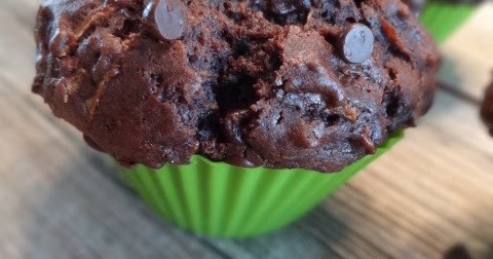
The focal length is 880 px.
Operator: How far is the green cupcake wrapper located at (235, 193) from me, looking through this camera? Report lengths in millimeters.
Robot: It's about 201mm away.
